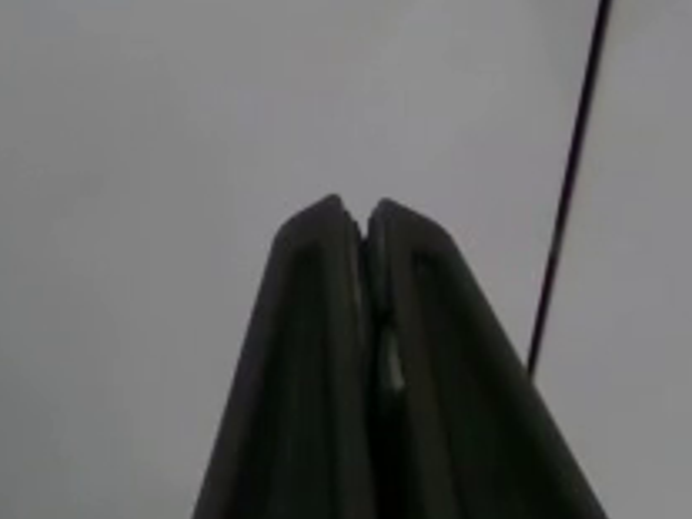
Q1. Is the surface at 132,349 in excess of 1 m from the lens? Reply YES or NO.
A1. NO

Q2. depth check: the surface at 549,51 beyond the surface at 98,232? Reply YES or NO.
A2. NO

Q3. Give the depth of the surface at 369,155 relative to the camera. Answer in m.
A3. 0.418

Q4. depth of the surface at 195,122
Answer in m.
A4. 0.418

